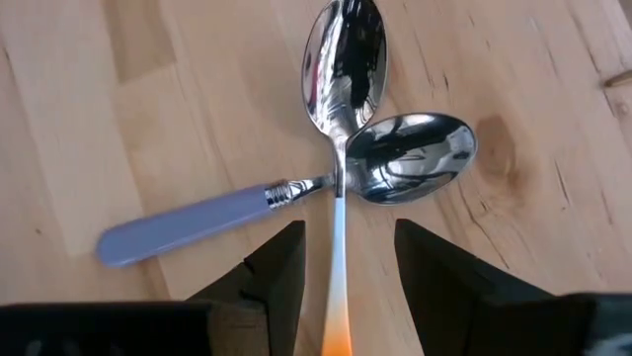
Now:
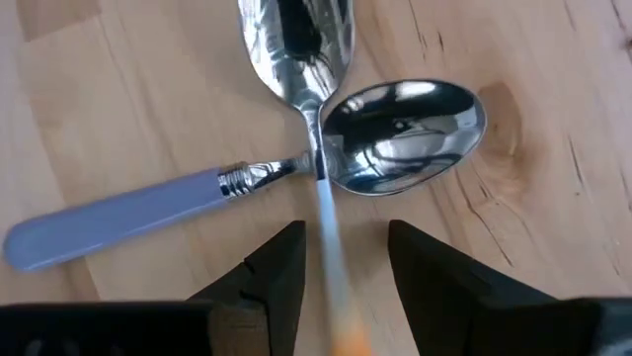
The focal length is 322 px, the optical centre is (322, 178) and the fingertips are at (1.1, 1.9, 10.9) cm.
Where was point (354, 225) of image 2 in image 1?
[375, 231]
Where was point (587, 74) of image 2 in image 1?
[569, 109]
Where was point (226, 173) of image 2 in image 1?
[271, 188]
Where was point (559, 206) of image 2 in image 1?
[548, 218]
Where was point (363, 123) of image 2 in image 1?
[379, 146]
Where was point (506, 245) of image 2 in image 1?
[504, 252]
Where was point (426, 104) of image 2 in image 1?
[427, 132]
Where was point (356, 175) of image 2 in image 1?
[373, 187]
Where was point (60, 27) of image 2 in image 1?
[145, 71]
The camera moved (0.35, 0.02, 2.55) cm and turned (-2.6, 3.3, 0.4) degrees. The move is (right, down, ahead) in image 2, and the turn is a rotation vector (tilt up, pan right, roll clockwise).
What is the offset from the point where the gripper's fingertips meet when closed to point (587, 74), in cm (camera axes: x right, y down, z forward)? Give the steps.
Same point in image 1: (569, 109)
Lens distortion: small
Without the rotation = (569, 109) rotated by (2.6, -3.3, -0.4) degrees = (543, 95)
Shift in x = 543 - 587 = -44 px
Pixels from centre = 543 - 322 = 221 px
Depth = (focal length * move right - pixels from centre * move ahead) / shift = (322 * 0.35 - 221 * 2.55) / (-44) = (112.7 - 563.55) / (-44) = -450.85 / (-44) = 10.2 cm
Right of the camera = (x - centre x) * depth / focal length = (587 - 322) * 10.2 / 322 = 8.4 cm
Down from the camera = (y - centre y) * depth / focal length = (74 - 178) * 10.2 / 322 = -3.3 cm
Offset = (right, down, depth) - fingertips = (8.4, -3.3, 10.2) - (1.1, 1.9, 10.9) = (7.3, -5.2, -0.7) cm
Would closing now pinch that exact spot? no
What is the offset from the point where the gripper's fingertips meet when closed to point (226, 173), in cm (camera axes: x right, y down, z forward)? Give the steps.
Same point in image 1: (271, 188)
Lens distortion: small
Without the rotation = (271, 188) rotated by (2.6, -3.3, -0.4) degrees = (252, 174)
Shift in x = 252 - 226 = 26 px
Pixels from centre = 252 - 322 = -70 px
Depth = (focal length * move right - pixels from centre * move ahead) / shift = (322 * 0.35 - (-70) * 2.55) / 26 = (112.7 - (-178.5)) / 26 = 291.2 / 26 = 11.2 cm
Right of the camera = (x - centre x) * depth / focal length = (226 - 322) * 11.2 / 322 = -3.3 cm
Down from the camera = (y - centre y) * depth / focal length = (173 - 178) * 11.2 / 322 = -0.2 cm
Offset = (right, down, depth) - fingertips = (-3.3, -0.2, 11.2) - (1.1, 1.9, 10.9) = (-4.4, -2.1, 0.3) cm
Would closing now pinch that exact spot? maybe
